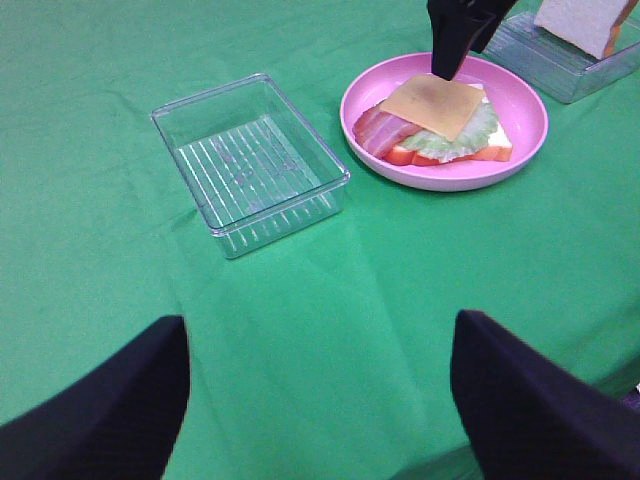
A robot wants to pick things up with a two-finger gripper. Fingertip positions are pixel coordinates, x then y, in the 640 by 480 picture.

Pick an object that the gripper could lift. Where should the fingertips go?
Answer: [[291, 162], [336, 147]]

